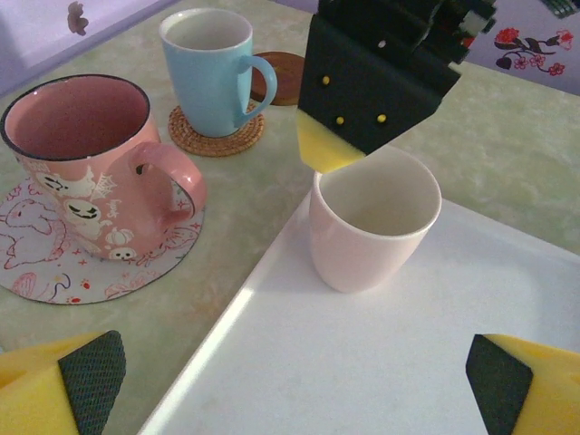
To point right at the blue mug at column 210, row 77, I need to shift 7.7cm left and 2.7cm up.
The left/right displacement of the woven coaster at column 217, row 140 relative to the tool tip is 8.5cm left.
The camera is separated from the blue mug at column 210, row 77 by 31.7cm.
The fingertips would draw level with the woven coaster at column 217, row 140 after a forward move of 30.8cm.
